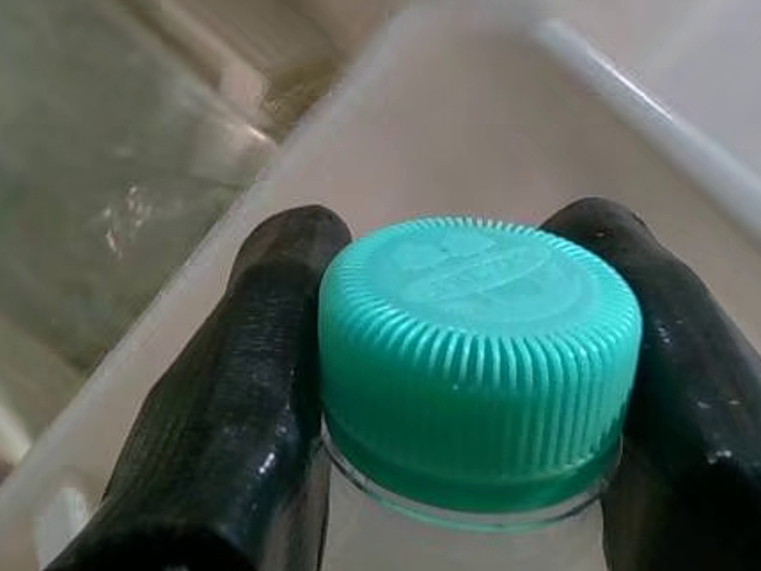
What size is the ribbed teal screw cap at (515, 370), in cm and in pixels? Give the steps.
True span: about 2.7 cm
Edges: (322, 348), (630, 383)
Span in pixels = sqrt((630 - 322)^2 + (383 - 348)^2) = 310 px
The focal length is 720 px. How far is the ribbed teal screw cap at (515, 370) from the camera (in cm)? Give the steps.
Depth = focal length * true span / span in pixels = 720 * 2.7 / 310 = 6.3 cm
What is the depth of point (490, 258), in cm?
7.3
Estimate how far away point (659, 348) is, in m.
0.07
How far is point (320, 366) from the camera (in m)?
0.07
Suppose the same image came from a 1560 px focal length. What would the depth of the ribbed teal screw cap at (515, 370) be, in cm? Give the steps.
Depth = focal length * true span / span in pixels = 1560 * 2.7 / 310 = 13.6 cm
